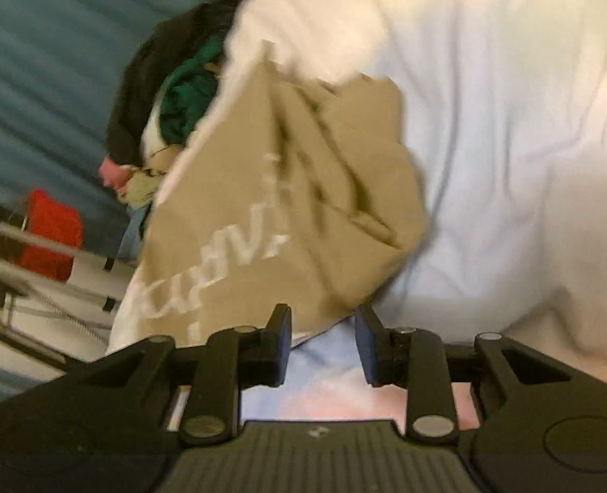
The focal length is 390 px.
**Question:** Estimate the camera's range to the spot at pixel (56, 171).
**Answer:** Around 1208 millimetres.

**Question:** Give me the range from the camera to the spot at pixel (119, 277).
**Answer:** The camera is 1130 millimetres from the spot at pixel (119, 277).

**Question:** What's the camera's distance to the spot at pixel (46, 44)?
**Answer:** About 1020 millimetres.

**Question:** How far from the camera would you say the spot at pixel (41, 108) is?
**Answer:** I'd say 1110 millimetres.

**Question:** What distance is the spot at pixel (517, 209) from the camera at?
**Answer:** Looks like 147 millimetres.

**Question:** What's the camera's distance to the spot at pixel (48, 179)?
**Answer:** Depth: 1206 millimetres.

**Question:** How far does the spot at pixel (504, 68) lie from the point of view of this shot?
**Answer:** 172 millimetres.

**Question:** Could you tell me how far apart the spot at pixel (504, 68) and the spot at pixel (48, 179) really are?
**Answer:** About 1477 millimetres apart.

